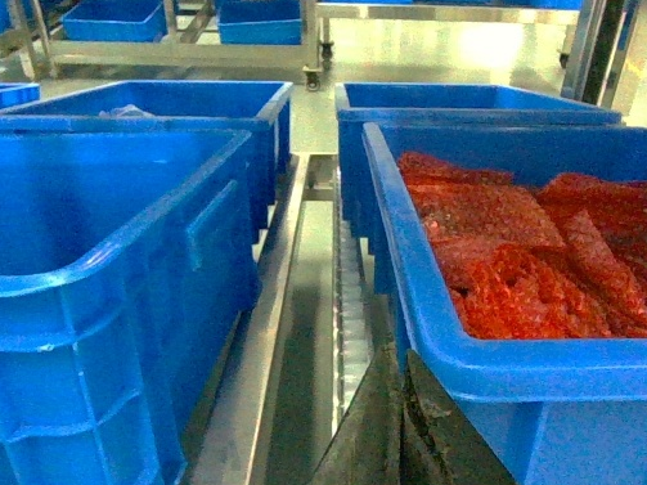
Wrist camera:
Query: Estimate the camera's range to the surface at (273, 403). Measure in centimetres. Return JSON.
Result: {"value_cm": 40.9}
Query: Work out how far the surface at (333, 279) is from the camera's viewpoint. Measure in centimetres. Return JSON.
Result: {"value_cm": 61.7}
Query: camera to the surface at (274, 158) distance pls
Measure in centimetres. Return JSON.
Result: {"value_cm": 80.8}
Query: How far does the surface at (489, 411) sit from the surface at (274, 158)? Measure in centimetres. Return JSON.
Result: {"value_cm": 66.0}
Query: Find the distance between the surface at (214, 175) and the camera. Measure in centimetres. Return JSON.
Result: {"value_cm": 37.6}
